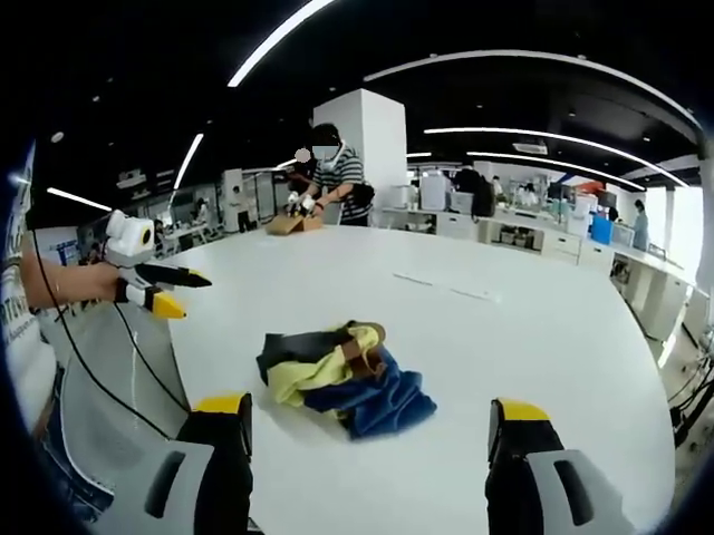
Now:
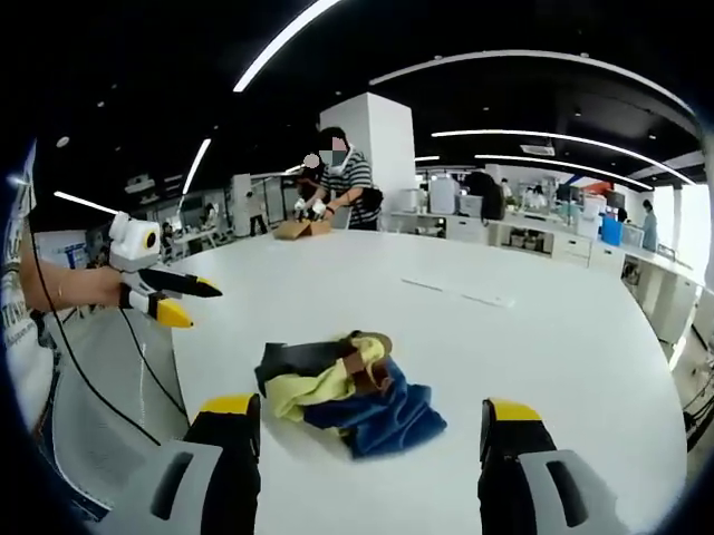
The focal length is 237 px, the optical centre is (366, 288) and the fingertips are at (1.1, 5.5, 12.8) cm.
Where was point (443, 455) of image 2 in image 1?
[434, 436]
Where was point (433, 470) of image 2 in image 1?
[426, 450]
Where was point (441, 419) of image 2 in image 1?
[431, 402]
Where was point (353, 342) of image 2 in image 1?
[349, 331]
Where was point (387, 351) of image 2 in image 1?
[381, 339]
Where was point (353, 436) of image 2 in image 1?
[351, 418]
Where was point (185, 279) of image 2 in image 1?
[178, 271]
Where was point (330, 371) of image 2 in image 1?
[329, 358]
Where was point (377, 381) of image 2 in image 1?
[372, 366]
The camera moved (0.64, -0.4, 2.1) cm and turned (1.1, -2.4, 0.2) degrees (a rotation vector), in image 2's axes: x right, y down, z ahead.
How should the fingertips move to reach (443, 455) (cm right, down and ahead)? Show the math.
Same point in image 1: (434, 436)
Lens distortion: too large to triangulate
Depth by eye ≈ 18.0 cm
Right of the camera ≈ 7.5 cm
Down from the camera ≈ 16.3 cm
Offset = (right, down, depth) - fingertips = (7.5, 16.3, 18.0) - (1.1, 5.5, 12.8) = (6.4, 10.8, 5.2) cm
Between the fingers? no
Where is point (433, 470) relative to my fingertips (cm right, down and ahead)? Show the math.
Same point in image 1: (426, 450)
Lens distortion: too large to triangulate
Depth by eye ≈ 16.6 cm
Right of the camera ≈ 6.2 cm
Down from the camera ≈ 17.1 cm
Offset = (right, down, depth) - fingertips = (6.2, 17.1, 16.6) - (1.1, 5.5, 12.8) = (5.1, 11.6, 3.8) cm
Between the fingers? no
